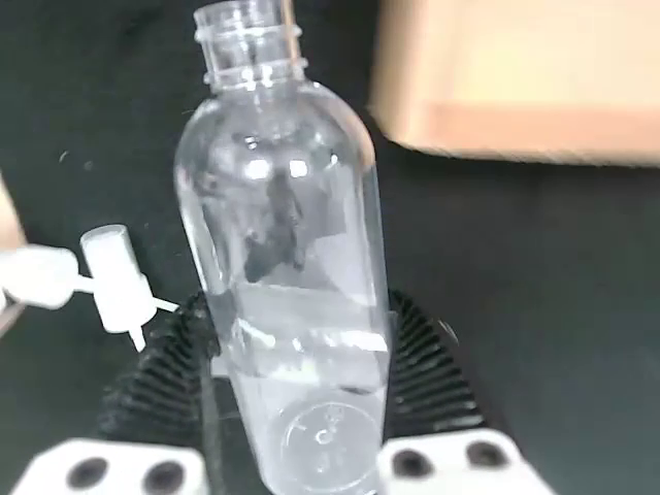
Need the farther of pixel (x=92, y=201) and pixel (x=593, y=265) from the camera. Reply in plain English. Of pixel (x=92, y=201) and pixel (x=593, y=265), the one with the larger depth is pixel (x=593, y=265).
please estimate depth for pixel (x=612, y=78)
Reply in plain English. Relative to the camera, pixel (x=612, y=78) sits at a depth of 188 mm.
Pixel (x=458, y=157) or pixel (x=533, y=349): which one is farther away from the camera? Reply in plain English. For pixel (x=458, y=157) versus pixel (x=533, y=349), the deeper object is pixel (x=533, y=349).
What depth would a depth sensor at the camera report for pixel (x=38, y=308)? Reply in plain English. Pixel (x=38, y=308) lies at roughly 219 mm from the camera.
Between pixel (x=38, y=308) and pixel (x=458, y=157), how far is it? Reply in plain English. Pixel (x=458, y=157) and pixel (x=38, y=308) are 203 mm apart.
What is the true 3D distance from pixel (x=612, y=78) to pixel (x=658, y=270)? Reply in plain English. Measured point to point, pixel (x=612, y=78) and pixel (x=658, y=270) are 115 mm apart.
